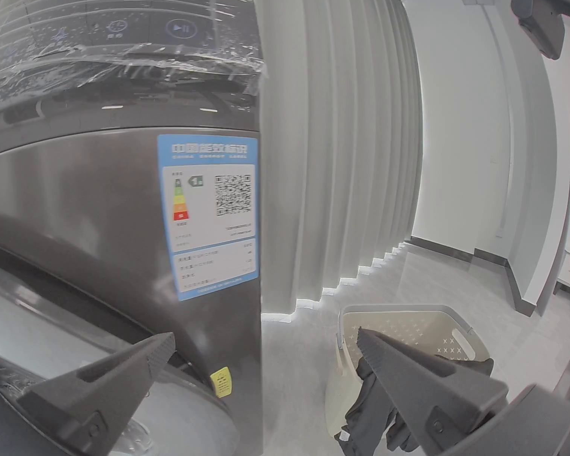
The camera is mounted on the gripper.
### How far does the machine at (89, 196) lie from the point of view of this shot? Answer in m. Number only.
0.073

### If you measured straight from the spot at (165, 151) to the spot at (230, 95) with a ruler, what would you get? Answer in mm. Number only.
55

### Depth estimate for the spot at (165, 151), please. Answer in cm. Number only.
9.4

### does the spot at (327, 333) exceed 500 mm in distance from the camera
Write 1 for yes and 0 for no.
1

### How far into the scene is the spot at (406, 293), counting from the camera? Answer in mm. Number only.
1132

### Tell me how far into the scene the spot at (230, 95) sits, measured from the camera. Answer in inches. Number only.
4.3

